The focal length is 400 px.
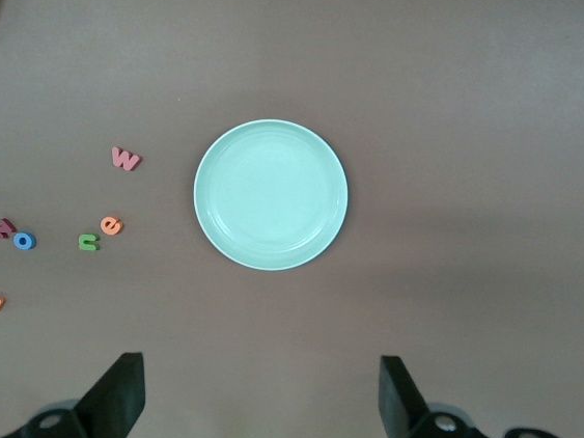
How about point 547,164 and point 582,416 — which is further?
point 582,416

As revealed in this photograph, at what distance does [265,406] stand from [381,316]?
0.23 metres

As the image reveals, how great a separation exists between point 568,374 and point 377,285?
331 millimetres

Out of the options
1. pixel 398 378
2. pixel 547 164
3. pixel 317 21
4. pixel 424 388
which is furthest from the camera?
pixel 424 388

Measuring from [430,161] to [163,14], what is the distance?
38.7cm

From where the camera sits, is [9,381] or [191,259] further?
[9,381]

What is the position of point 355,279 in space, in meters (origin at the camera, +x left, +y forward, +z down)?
(-0.090, 0.571, 0.086)

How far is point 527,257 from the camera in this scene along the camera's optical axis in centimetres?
55.9

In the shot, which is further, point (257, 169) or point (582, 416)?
point (582, 416)

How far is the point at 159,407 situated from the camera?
63.0 centimetres

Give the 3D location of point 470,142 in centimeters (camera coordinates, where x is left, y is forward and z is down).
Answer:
(-23.3, 52.3, -10.0)

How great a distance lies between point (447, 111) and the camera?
51.3cm

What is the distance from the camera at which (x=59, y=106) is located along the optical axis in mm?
519

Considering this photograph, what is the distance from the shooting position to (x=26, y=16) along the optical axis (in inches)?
19.42

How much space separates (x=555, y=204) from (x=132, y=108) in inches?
22.81

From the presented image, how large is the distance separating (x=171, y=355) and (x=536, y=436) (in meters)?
0.59

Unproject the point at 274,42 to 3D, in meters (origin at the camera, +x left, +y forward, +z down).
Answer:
(0.022, 0.496, -0.220)

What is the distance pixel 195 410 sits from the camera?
2.068 feet

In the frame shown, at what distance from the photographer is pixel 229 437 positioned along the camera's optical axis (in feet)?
2.11

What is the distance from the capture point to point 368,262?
22.22 inches

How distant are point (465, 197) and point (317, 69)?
26.0 cm

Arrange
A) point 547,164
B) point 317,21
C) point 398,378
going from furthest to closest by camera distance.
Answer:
point 547,164, point 317,21, point 398,378

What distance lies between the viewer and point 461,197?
540 millimetres
